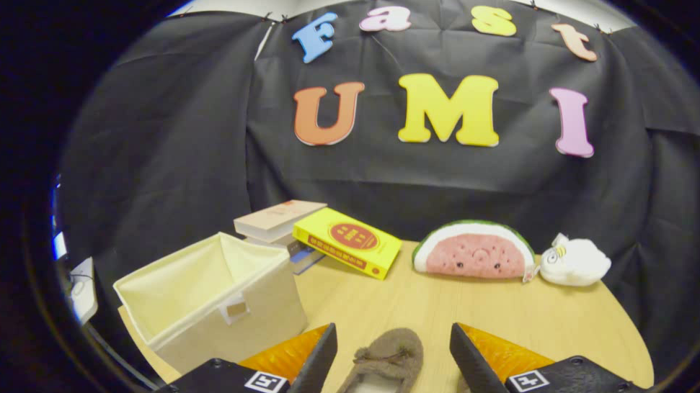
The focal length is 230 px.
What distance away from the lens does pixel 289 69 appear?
3.177 ft

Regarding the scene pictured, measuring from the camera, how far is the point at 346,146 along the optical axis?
35.24 inches

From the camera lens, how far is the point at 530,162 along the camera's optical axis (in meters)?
0.596

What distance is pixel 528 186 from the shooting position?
0.612 meters

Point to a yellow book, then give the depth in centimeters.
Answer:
(347, 241), 56.0 centimeters

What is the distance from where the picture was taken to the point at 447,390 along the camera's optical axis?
164mm

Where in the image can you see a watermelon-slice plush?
(473, 251)

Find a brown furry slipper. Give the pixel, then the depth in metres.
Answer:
[375, 391], 0.181 metres

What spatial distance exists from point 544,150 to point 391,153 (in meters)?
0.551

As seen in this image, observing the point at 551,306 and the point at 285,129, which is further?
the point at 285,129

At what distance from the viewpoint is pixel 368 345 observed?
0.280 meters

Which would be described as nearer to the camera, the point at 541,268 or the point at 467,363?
the point at 467,363

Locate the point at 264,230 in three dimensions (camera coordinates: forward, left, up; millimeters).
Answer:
(567, 223, -93)

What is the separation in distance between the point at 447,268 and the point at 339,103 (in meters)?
0.802

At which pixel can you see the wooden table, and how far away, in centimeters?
(545,319), 25.1 centimeters

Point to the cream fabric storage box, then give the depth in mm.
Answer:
(213,301), 202 mm

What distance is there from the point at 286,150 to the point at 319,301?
0.794 meters

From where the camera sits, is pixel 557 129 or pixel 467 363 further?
pixel 557 129

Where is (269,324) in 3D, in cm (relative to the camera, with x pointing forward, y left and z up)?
(26.8, 12.8, -19.8)

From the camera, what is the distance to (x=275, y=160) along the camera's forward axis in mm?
1036

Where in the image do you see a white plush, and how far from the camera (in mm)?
(574,262), 307 mm

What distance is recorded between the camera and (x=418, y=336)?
0.290m

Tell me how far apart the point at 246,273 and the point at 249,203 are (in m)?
0.829
